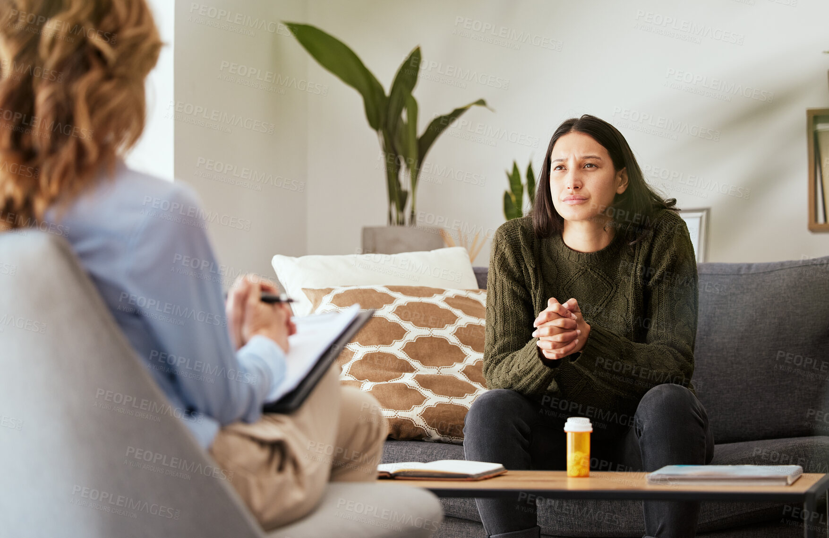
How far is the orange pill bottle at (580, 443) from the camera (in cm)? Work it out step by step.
Edge pixels: (578, 416), (578, 476)
Physical size: about 8.8 cm
Size in pixels = 476 - 416 = 60 px
Focal length: about 1840 px
Distance = focal length * physical size / size in pixels = 1840 * 8.8 / 60 = 269.9 cm
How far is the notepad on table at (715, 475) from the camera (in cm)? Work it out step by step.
Edge pixels: (647, 474), (801, 474)
Physical size: about 21.3 cm
Size in pixels = 801 - 647 = 154 px
Distance = focal length * physical size / size in pixels = 1840 * 21.3 / 154 = 254.5 cm
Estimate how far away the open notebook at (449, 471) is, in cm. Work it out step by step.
Edge pixels: (377, 468), (506, 471)
Physical size: about 18.7 cm
Size in pixels = sqrt((506 - 377)^2 + (471 - 468)^2) = 129 px
Distance = focal length * physical size / size in pixels = 1840 * 18.7 / 129 = 266.7 cm
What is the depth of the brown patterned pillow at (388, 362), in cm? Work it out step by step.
Edge pixels: (303, 292), (485, 292)
Physical size: about 32.8 cm
Size in pixels = 485 - 303 = 182 px
Distance = focal length * physical size / size in pixels = 1840 * 32.8 / 182 = 331.6 cm
